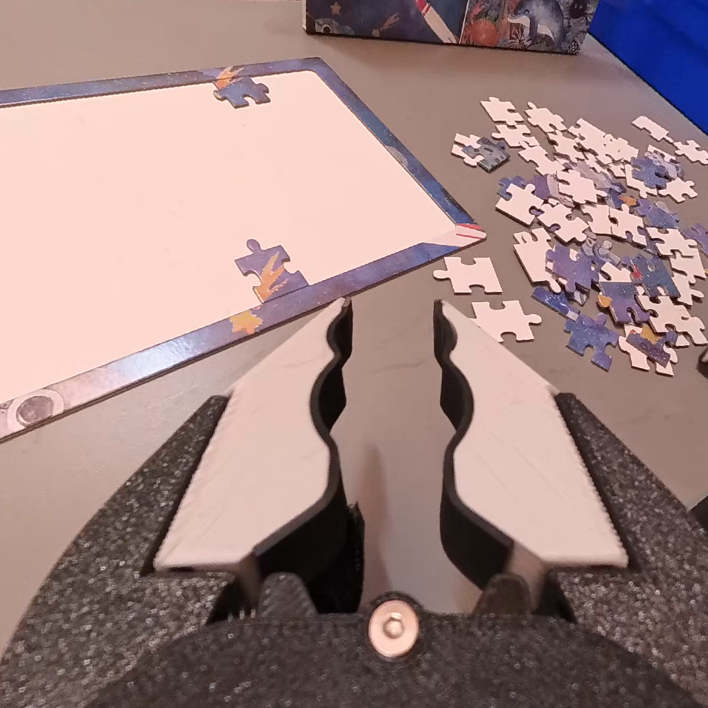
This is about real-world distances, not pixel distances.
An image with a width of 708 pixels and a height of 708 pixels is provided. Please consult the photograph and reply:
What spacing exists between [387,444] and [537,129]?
318 mm

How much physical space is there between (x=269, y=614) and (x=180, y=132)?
0.30 m

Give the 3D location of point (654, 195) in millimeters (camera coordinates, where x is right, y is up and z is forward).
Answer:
(250, 132, 332)

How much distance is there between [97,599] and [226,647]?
22 millimetres

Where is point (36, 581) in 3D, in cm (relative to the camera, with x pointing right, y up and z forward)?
(-10.4, -7.5, 15.8)

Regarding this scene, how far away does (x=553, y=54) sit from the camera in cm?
43.9

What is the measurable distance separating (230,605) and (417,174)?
290 millimetres

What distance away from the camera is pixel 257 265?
237 millimetres

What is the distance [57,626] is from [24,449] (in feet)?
0.48

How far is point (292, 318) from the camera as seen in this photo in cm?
22.4

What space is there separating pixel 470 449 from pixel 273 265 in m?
0.18

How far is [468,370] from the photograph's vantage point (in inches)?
3.93

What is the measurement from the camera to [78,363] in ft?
0.65

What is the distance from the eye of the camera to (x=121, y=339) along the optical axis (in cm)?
20.7

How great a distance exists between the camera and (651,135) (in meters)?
0.38

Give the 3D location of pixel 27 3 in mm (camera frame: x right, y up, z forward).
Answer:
(-225, 245, 326)

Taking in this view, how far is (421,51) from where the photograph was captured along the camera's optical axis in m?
0.39

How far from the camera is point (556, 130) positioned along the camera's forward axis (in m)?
0.36
